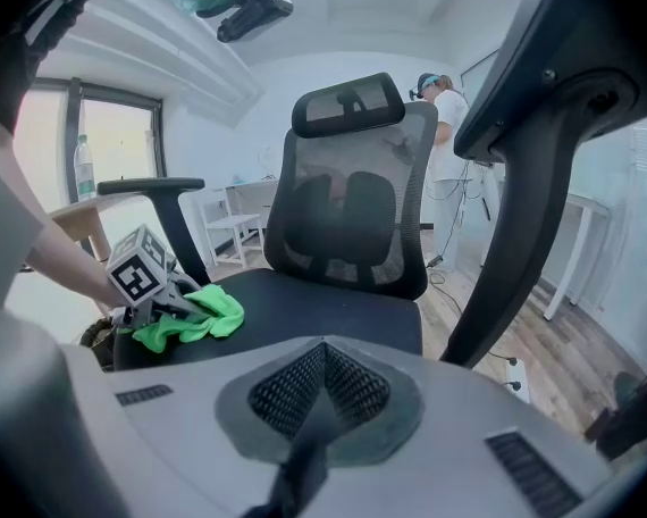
<question>Estimate depth: point (412, 117).</question>
<answer>approximately 0.335 meters</answer>
<question>For this image, determine the depth of point (453, 234).</question>
<answer>approximately 1.104 meters</answer>
<question>Along the viewing direction, how far away is point (446, 298)?</question>
<answer>approximately 0.886 meters</answer>
<question>How much more depth does point (203, 175) have than point (328, 250)?</question>
<answer>approximately 1.065 meters</answer>
<question>What's the z-distance of point (169, 257) from the camera?</question>
<answer>approximately 0.221 meters</answer>
<question>Is it more than 0.5 meters from the camera to point (176, 157)? Answer yes or no.</question>
<answer>yes</answer>
<question>What's the length of the vector from point (453, 234) to point (203, 175)?</question>
<answer>approximately 2.415 meters</answer>
